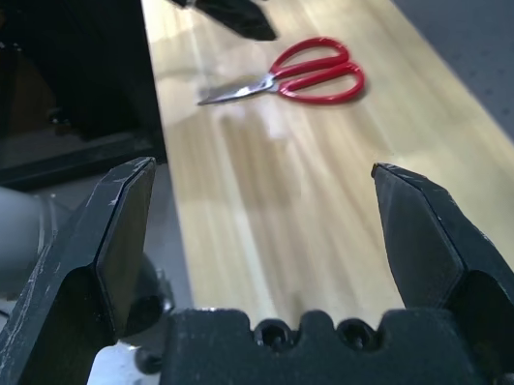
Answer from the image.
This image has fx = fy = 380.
right or left: to end up in the horizontal centre of the frame, which way does the scissors move?
Answer:
left
Relative to the scissors at <337, 66>, how far left/right, up/down and forward/back is the red handle at <287, 89>, using the camera's directions? Answer in cm. Use signs: + is left and up and forward.
Answer:
[+5, -3, -1]
